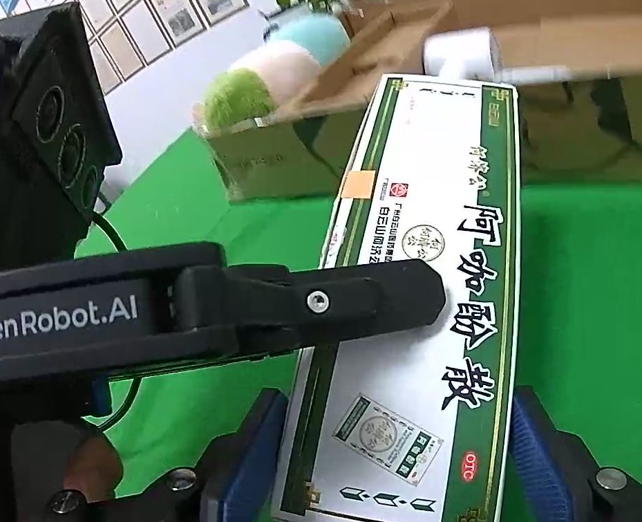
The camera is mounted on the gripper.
Quick one: depth of the point at (461, 232)?
A) 13 cm B) 7 cm C) 4 cm D) 22 cm
A)
How much more distant from the viewpoint is the point at (48, 106) than the point at (127, 284)?
A) 10 cm B) 6 cm C) 4 cm
C)
depth of the point at (542, 7)
A) 41 cm B) 18 cm C) 12 cm D) 27 cm
A)
Give the depth of the point at (62, 471) relative to the camera.
A) 9 cm B) 15 cm
A)
